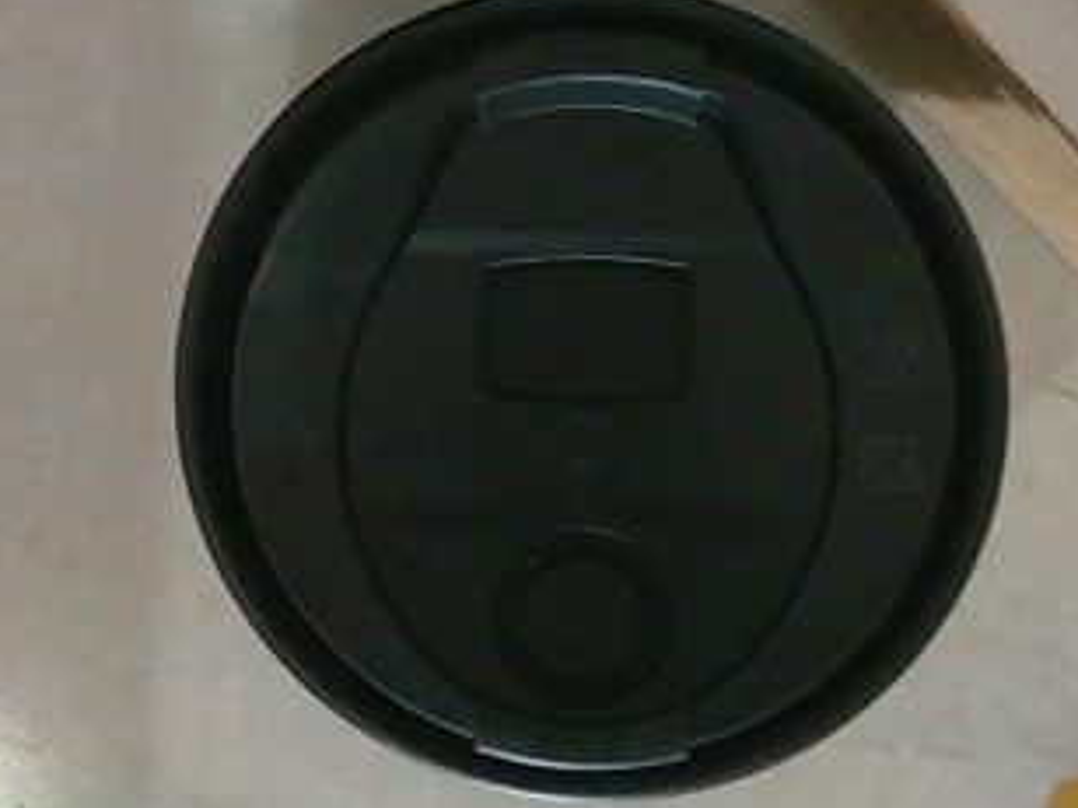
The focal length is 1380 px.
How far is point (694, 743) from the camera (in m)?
0.14
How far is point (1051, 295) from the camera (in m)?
0.20
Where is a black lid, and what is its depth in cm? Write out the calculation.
Location: (593, 365)
Endpoints: (180, 390), (1006, 390)
Apparent size = 1006 − 180 = 826 px
Actual size ≈ 8.4 cm
Depth = focal length × actual size / apparent size = 1380 × 8.4 / 826 = 14.0 cm
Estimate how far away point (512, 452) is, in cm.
13.7
